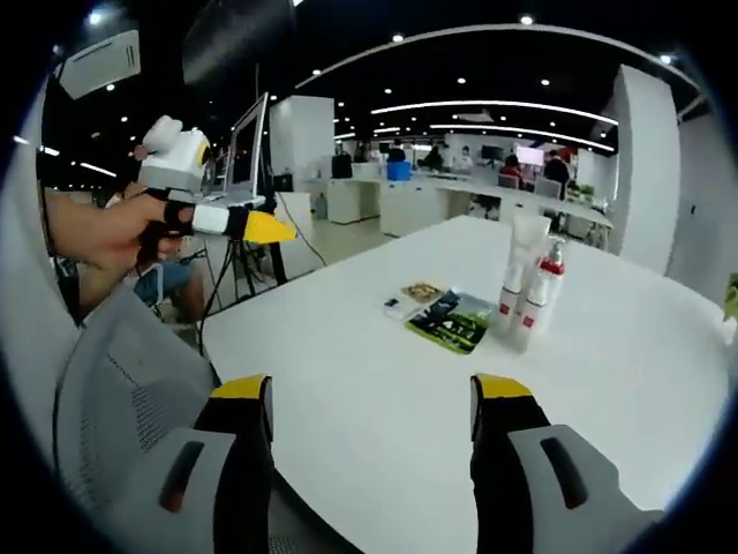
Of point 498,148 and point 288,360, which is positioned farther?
point 498,148

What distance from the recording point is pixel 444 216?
2.837 m

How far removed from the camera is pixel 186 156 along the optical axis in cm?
16.1

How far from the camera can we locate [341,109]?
480.4 centimetres

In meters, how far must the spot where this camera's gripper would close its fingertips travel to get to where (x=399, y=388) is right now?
0.168

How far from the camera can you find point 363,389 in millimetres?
271

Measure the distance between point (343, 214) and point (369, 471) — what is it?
379.0 centimetres

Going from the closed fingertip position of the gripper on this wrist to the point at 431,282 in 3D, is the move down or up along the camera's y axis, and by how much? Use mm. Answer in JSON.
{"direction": "up", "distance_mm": 35}

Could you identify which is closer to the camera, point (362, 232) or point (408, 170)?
point (408, 170)

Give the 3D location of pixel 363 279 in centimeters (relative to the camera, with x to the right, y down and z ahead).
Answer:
(-1.6, 1.6, 53.0)

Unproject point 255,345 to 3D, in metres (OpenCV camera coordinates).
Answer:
(-0.180, 0.113, 0.337)

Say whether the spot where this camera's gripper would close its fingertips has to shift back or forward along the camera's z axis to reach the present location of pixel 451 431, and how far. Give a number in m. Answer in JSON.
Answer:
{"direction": "forward", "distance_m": 0.082}

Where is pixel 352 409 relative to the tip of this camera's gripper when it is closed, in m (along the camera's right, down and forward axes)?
(-0.033, 0.099, 0.117)

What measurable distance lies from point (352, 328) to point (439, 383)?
0.166 m

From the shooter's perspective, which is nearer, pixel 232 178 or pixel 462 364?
pixel 462 364

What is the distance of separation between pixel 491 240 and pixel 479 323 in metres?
0.502

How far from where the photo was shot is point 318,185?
4.024 metres

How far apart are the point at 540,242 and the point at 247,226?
13.95 inches

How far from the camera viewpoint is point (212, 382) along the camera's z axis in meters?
0.266

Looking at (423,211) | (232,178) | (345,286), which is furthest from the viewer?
(423,211)

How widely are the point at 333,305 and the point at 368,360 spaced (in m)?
0.155

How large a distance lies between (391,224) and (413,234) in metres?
2.402

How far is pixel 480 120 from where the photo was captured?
4422mm

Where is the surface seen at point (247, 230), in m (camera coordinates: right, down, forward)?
(-0.112, -0.038, 0.199)

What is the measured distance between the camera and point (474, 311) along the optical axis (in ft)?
1.322

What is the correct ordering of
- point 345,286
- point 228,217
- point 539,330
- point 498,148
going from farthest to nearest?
point 498,148 → point 345,286 → point 539,330 → point 228,217

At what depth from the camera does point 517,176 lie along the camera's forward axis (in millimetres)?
3277
